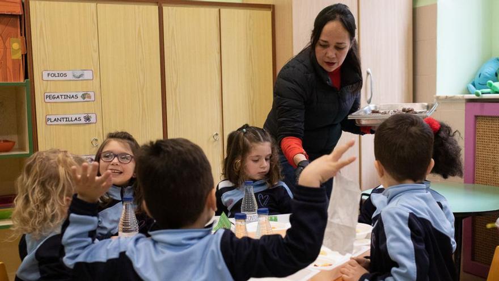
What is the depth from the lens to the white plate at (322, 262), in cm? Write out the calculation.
Edge pixels: (312, 263), (336, 262)
Real size across the view ≈ 7.7 cm
Size in pixels = √((336 - 312)² + (263 - 262)²) = 24 px
Focal length ≈ 510 px
Depth = focal length · real size / size in pixels = 510 · 7.7 / 24 = 163.6 cm
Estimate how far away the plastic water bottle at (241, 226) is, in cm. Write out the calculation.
Edge pixels: (240, 212), (241, 237)
Real size across the view ≈ 8.5 cm
Size in pixels = √((241 - 240)² + (237 - 212)²) = 25 px
Depth = focal length · real size / size in pixels = 510 · 8.5 / 25 = 173.4 cm
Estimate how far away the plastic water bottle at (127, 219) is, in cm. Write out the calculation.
Edge pixels: (128, 196), (128, 236)
Real size across the view ≈ 14.2 cm
Size in pixels = 236 - 196 = 40 px
Depth = focal length · real size / size in pixels = 510 · 14.2 / 40 = 181.1 cm
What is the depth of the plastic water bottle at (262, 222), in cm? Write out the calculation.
Edge pixels: (260, 208), (260, 237)
Real size across the view ≈ 10.7 cm
Size in pixels = 237 - 208 = 29 px
Depth = focal length · real size / size in pixels = 510 · 10.7 / 29 = 188.2 cm
